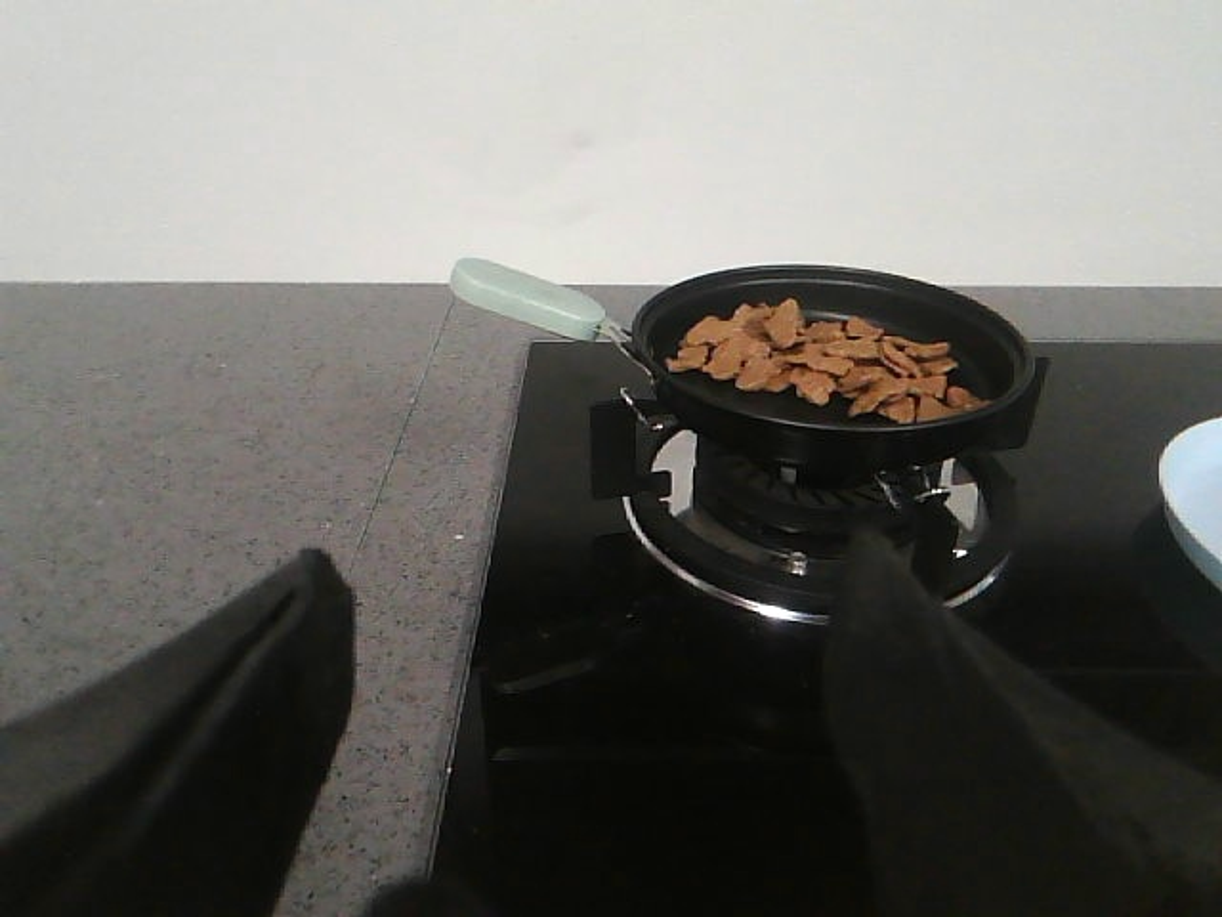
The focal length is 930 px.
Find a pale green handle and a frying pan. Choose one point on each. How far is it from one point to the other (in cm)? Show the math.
Pale green handle: pixel (485, 285), depth ≈ 37.2 cm
Frying pan: pixel (774, 428), depth ≈ 33.9 cm
Offset in the image plane ≈ 12.3 cm
Depth offset = 37.2 - 33.9 = 3.3 cm
Distance = √(offset in the image plane² + depth offset²) = √(12.3² + 3.3²) = 12.7 cm
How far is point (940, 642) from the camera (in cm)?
9.2
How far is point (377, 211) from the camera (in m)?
0.655
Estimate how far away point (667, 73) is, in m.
0.607
